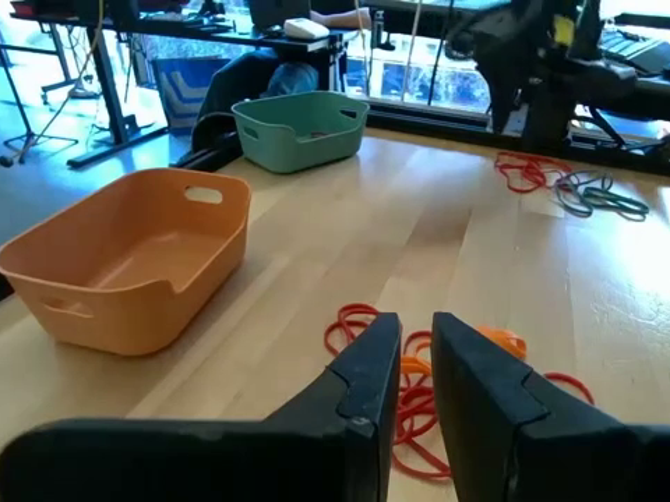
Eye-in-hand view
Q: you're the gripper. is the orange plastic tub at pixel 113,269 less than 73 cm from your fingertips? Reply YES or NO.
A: YES
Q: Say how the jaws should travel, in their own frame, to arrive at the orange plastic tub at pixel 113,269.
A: left 20.1 cm / down 6.8 cm / forward 21.2 cm
